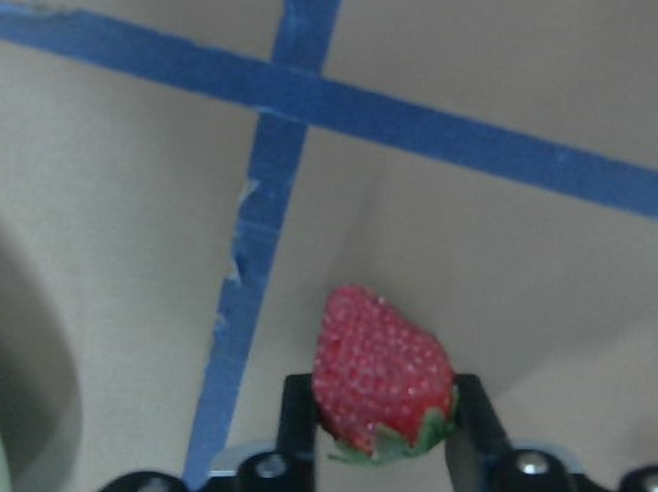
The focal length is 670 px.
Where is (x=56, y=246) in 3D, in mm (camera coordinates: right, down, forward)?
(-60, 0, 147)

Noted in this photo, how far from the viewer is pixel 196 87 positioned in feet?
0.41

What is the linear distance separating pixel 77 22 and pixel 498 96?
77 mm

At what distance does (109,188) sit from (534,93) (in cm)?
8.6

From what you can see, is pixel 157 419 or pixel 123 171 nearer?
pixel 123 171

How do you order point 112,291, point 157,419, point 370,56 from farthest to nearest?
1. point 157,419
2. point 112,291
3. point 370,56

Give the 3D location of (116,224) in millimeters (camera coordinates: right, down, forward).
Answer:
(-45, -5, 143)

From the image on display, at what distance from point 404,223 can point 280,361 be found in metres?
0.05

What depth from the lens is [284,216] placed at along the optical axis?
138 millimetres

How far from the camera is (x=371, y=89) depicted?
122 millimetres

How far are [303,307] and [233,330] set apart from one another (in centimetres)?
1.8

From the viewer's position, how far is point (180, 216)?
0.14 metres

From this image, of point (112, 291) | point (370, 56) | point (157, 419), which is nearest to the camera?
point (370, 56)

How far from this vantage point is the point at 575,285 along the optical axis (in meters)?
0.14

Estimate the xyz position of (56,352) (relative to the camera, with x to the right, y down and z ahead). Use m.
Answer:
(-0.067, 0.026, 0.163)

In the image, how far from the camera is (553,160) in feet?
0.42

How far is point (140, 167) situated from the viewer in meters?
0.14

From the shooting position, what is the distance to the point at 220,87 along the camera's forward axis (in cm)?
12.5

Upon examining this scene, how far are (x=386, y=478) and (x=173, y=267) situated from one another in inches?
3.22

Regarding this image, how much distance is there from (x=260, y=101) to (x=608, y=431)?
0.12 metres

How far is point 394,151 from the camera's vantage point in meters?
0.13

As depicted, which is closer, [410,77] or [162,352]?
[410,77]
